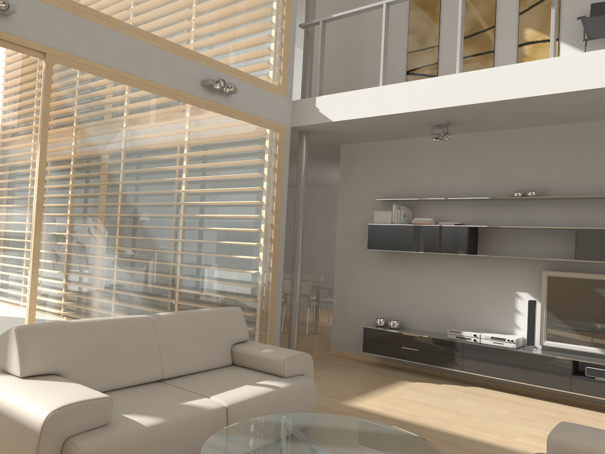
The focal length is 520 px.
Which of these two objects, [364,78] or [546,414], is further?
[364,78]

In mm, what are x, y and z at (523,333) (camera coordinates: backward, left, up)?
(-5327, -2249, -1084)

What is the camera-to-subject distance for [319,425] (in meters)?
2.92

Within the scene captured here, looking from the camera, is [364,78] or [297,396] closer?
[297,396]

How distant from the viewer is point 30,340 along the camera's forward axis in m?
2.89

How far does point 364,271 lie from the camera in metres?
6.51

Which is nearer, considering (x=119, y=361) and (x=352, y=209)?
(x=119, y=361)

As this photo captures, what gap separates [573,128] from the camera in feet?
16.9

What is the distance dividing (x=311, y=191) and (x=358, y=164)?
5.24 metres

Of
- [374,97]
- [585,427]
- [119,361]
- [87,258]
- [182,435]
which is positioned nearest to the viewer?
[585,427]

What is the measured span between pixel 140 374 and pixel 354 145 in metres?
4.27

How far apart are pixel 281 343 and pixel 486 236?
10.3 feet

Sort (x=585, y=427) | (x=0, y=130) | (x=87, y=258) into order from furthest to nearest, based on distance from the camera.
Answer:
(x=87, y=258), (x=0, y=130), (x=585, y=427)

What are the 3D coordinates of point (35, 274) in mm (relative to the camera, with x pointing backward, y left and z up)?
(-3718, 1897, -338)

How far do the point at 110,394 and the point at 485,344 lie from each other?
12.1 feet

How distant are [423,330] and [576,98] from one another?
2.93m

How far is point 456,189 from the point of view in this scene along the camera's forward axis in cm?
585

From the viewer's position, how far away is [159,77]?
4.52 meters

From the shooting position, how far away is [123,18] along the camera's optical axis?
4236mm

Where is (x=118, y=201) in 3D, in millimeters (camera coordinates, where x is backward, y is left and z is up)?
(-4234, 1487, 203)

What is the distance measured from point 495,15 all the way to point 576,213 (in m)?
2.31

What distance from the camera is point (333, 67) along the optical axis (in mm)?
6987

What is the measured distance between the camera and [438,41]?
608cm
